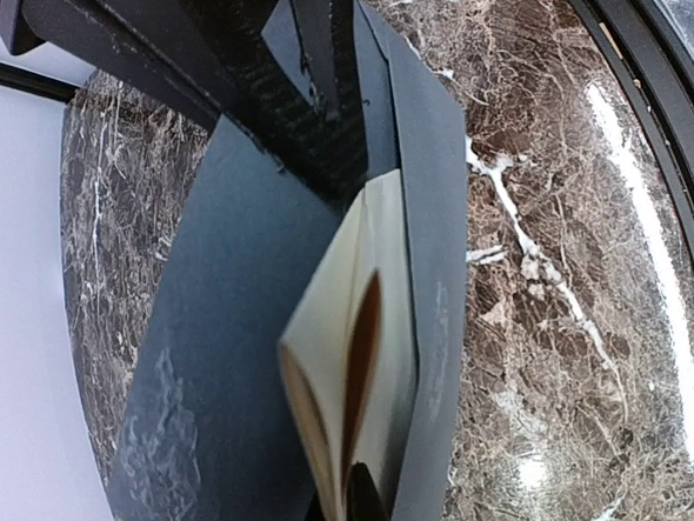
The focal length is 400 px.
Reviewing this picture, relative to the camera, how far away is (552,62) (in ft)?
0.702

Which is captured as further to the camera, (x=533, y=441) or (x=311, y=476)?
(x=533, y=441)

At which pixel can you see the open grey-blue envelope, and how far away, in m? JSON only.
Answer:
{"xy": [228, 371], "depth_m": 0.067}

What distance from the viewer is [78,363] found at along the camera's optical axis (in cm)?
48.6

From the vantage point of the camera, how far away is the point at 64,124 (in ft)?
1.877

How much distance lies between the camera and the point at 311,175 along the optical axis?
8.0 cm

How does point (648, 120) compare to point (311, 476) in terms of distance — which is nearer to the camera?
point (311, 476)

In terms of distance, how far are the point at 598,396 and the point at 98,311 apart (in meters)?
0.536

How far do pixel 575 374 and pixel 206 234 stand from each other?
0.719 feet

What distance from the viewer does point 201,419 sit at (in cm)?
6.2

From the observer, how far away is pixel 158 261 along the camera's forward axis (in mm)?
387

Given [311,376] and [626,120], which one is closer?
[311,376]

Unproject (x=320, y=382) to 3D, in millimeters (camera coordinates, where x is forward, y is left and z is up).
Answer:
(82, 6, -26)

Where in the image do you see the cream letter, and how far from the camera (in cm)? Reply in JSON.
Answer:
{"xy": [345, 334], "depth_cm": 8.8}

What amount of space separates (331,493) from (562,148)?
223 millimetres

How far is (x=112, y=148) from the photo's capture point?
0.460m

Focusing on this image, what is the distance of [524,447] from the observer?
213 mm

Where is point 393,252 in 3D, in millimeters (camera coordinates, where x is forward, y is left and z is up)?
(103, -12, 2)
